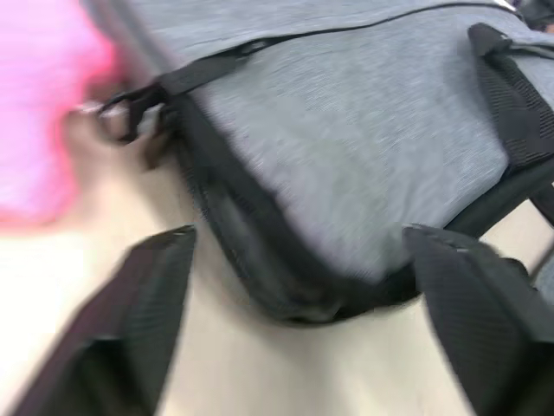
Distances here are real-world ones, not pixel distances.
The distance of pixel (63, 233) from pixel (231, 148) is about 59 mm.
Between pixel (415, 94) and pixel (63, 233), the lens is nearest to pixel (63, 233).
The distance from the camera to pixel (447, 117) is 137 mm.
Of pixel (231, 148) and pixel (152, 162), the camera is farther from pixel (152, 162).
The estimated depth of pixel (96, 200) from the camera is 114 mm.
